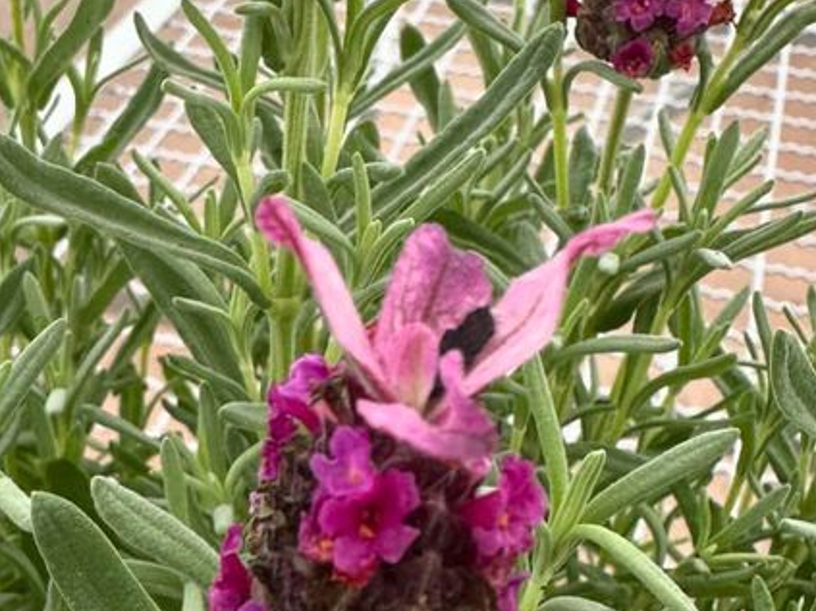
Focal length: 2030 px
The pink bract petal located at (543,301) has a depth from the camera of fourteen centimetres.
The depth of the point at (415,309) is fifteen centimetres.
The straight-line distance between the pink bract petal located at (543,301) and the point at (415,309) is one centimetre.
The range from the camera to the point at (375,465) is fifteen centimetres.
